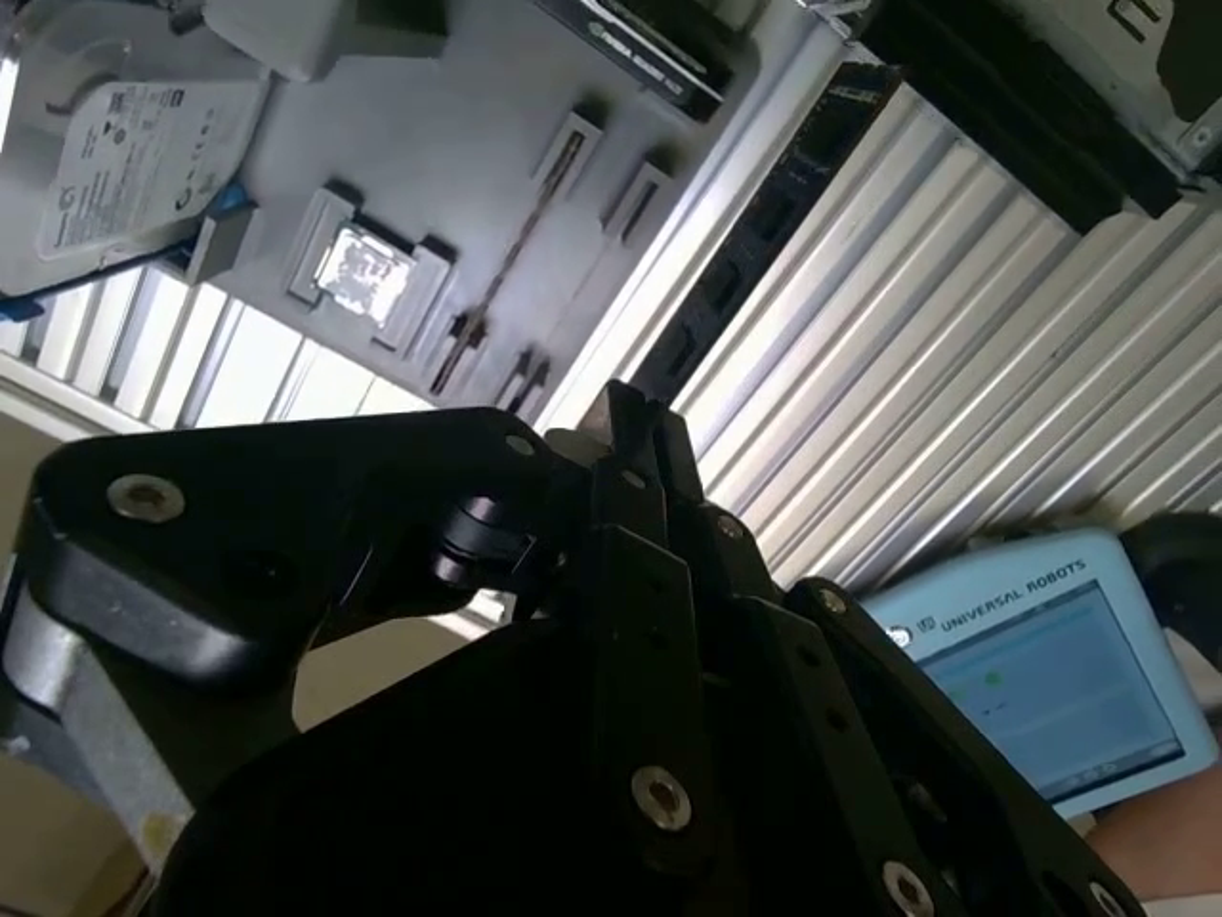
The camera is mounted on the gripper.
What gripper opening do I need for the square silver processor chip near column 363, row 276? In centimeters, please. 3.7 cm
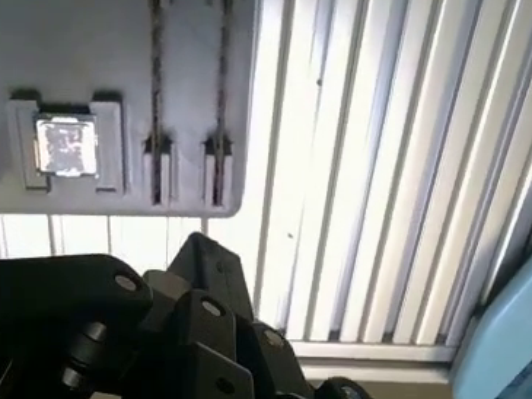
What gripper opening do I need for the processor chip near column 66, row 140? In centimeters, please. 3.4 cm
